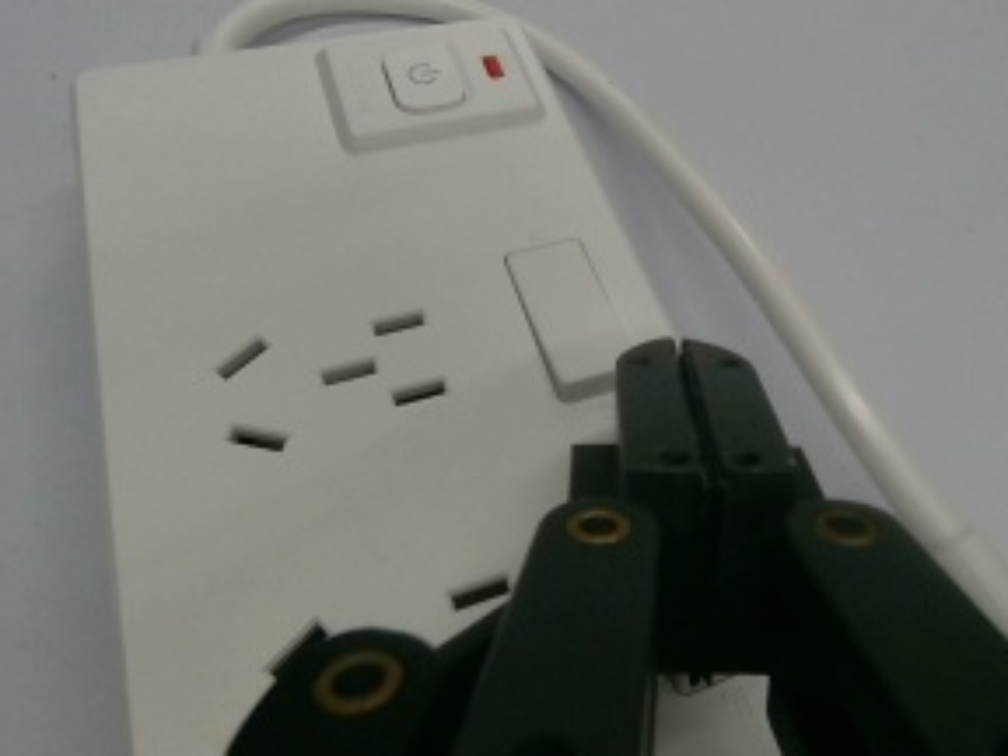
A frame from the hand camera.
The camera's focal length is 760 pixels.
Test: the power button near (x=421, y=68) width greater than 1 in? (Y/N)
N

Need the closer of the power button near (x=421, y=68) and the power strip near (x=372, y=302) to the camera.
The closer one is the power strip.

